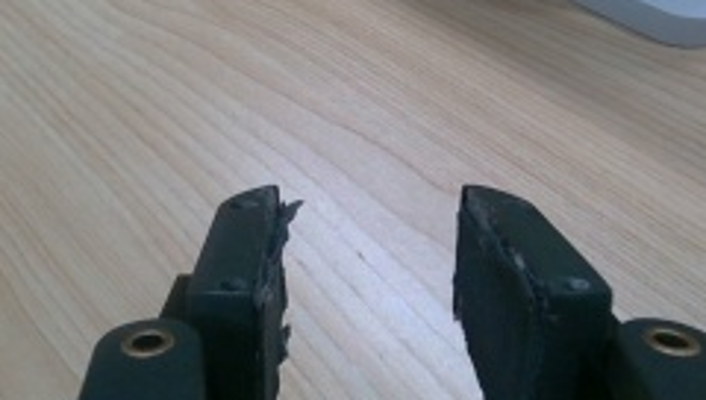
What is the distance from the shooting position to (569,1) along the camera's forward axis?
0.23m

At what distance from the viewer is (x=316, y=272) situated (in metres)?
0.19

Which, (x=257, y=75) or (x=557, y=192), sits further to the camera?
(x=257, y=75)

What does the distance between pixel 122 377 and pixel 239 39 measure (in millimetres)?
200

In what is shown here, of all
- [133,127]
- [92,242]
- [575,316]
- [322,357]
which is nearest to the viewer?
[575,316]

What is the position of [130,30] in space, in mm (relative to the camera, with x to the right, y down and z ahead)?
(-91, -69, 258)

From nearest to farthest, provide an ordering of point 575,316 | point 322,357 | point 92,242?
point 575,316 → point 322,357 → point 92,242

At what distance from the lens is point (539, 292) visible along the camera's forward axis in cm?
7.5

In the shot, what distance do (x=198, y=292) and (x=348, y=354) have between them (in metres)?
0.11

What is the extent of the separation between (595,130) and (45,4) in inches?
9.15

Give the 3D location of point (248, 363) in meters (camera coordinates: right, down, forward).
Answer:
(-0.012, 0.019, 0.075)

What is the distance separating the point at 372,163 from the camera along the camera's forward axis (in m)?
0.21

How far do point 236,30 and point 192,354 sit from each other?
20.0 cm

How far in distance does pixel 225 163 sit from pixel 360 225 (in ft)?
0.17

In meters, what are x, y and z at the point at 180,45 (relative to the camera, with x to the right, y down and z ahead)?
(-0.068, -0.061, 0.248)

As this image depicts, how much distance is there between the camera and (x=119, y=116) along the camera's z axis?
0.23 metres

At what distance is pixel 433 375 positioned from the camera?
6.68 inches

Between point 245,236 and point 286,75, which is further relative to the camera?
point 286,75

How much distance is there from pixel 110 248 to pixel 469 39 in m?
0.14

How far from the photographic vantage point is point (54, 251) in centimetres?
20.7

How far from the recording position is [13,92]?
0.25 meters

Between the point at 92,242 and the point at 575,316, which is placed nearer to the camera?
the point at 575,316

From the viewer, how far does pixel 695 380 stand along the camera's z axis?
0.07 metres
